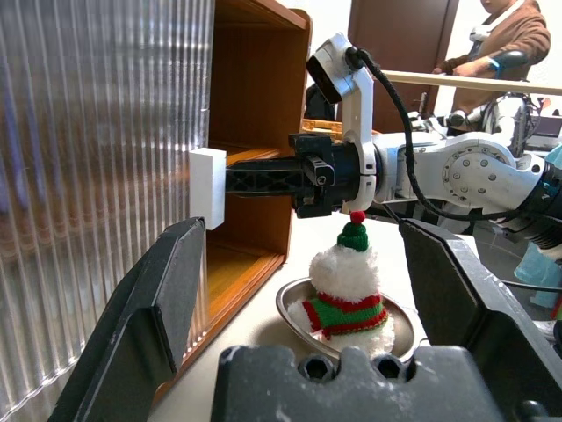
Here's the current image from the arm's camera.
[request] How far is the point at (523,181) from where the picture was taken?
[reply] about 259 mm
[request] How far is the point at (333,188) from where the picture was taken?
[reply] about 271 mm
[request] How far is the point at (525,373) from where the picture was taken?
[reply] about 63 mm
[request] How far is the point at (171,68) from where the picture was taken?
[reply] about 202 mm
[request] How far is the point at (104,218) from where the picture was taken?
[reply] about 184 mm
